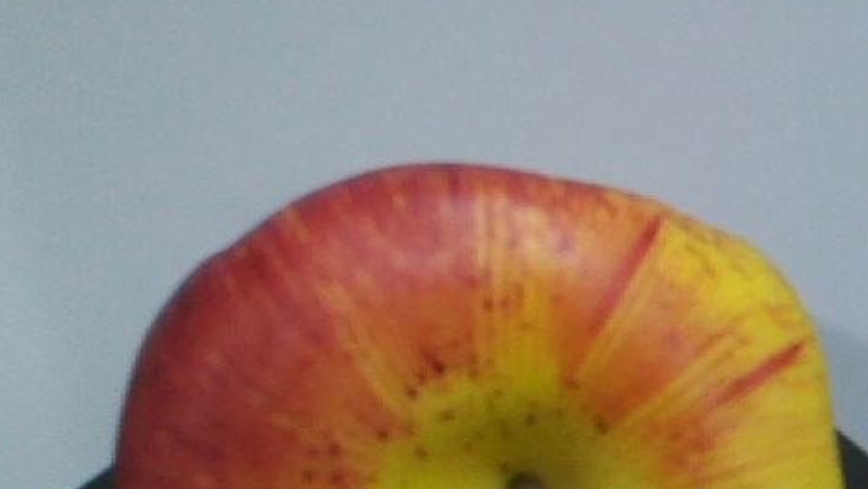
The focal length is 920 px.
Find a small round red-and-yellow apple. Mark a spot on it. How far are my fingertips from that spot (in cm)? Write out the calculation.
Where the fingertips would meet: pixel (509, 444), depth ≈ 12.0 cm
Small round red-and-yellow apple: pixel (478, 428), depth ≈ 6.8 cm
Ahead = object depth - fingertip depth = 6.8 - 12.0 = -5.2 cm
Right of the fingertips ≈ -0.2 cm
Down from the fingertips ≈ -1.4 cm
Total distance = √(ahead² + right² + down²) = √((-5.2)² + (-0.2)² + (-1.4)²) = 5.4 cm
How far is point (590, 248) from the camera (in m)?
0.077
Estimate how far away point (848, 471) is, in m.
0.092
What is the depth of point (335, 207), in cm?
7.8
